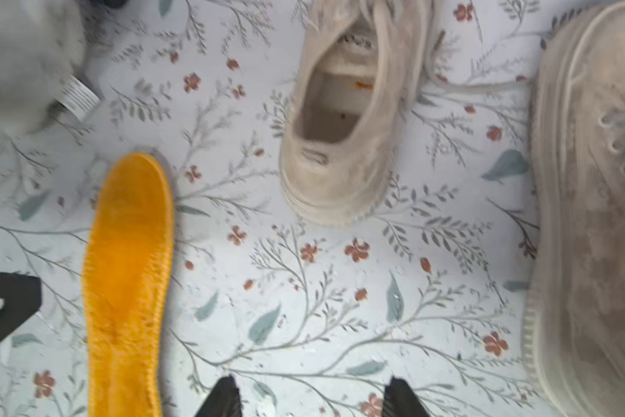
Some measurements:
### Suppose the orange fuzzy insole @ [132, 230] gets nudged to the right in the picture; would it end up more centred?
yes

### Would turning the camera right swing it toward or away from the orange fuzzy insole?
away from

